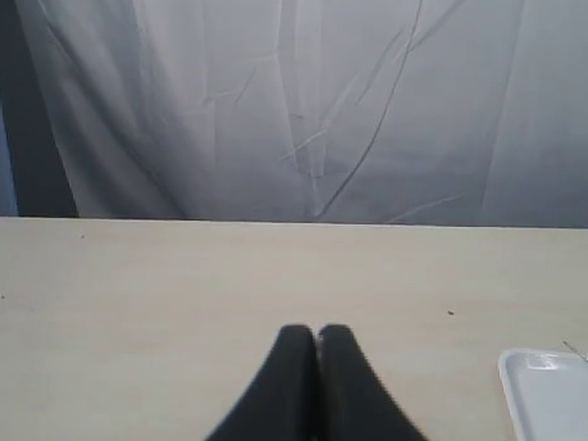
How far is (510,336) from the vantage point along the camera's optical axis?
1.998 ft

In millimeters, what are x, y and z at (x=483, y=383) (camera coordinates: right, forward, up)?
(164, 548, -141)

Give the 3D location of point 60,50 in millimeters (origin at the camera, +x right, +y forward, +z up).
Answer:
(-323, 884, 236)

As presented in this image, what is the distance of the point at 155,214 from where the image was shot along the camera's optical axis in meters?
1.031

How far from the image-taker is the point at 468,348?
59.0 cm

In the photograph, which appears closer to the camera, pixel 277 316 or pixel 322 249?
pixel 277 316

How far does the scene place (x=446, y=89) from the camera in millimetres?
846

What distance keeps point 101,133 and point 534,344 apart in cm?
68.4

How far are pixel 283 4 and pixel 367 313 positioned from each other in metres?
0.408

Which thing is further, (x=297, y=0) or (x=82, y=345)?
(x=297, y=0)

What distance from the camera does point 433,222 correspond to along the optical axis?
958mm

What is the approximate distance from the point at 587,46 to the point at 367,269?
43.1cm

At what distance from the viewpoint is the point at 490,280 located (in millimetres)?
694

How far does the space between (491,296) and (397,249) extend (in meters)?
0.124

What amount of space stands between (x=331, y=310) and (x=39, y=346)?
268 mm

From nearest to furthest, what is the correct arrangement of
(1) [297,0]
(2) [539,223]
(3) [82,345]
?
(3) [82,345]
(1) [297,0]
(2) [539,223]

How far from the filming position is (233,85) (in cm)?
84.9

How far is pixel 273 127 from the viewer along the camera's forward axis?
87.8cm

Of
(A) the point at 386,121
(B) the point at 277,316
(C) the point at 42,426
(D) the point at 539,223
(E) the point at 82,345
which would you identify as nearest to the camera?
(C) the point at 42,426

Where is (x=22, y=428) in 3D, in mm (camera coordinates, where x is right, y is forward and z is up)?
(-201, 483, -154)

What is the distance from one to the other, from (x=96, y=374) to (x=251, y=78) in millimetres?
455

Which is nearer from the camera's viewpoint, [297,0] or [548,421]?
[548,421]

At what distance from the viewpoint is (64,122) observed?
3.186 feet
